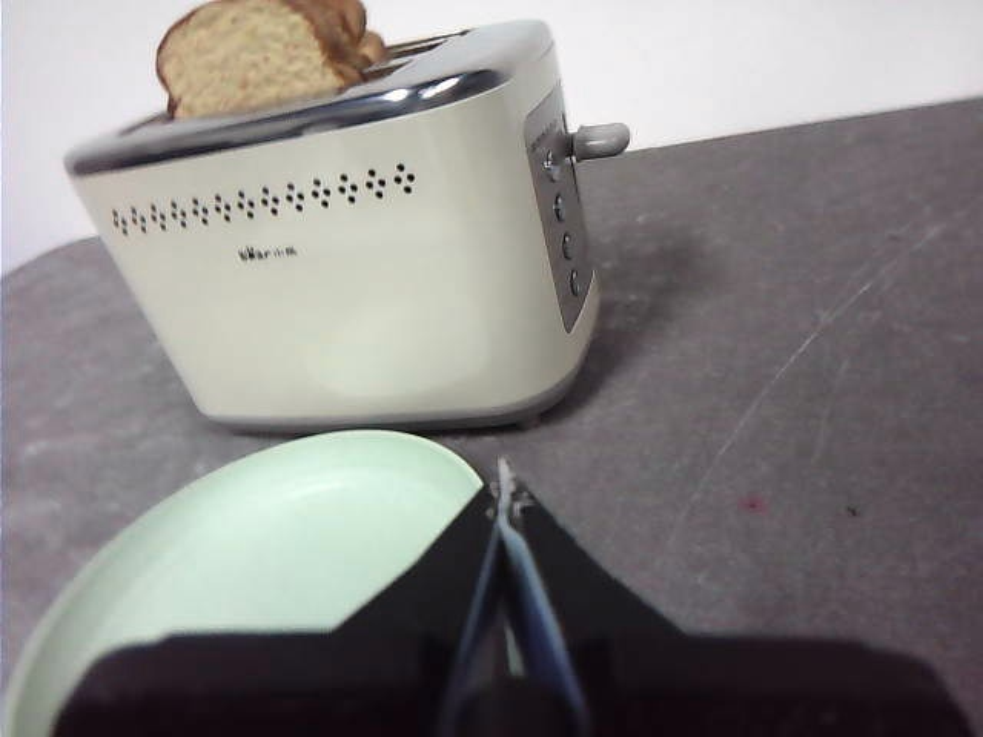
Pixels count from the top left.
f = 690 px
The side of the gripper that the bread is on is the left.
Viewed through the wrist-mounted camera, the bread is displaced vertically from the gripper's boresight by 87 millimetres up.
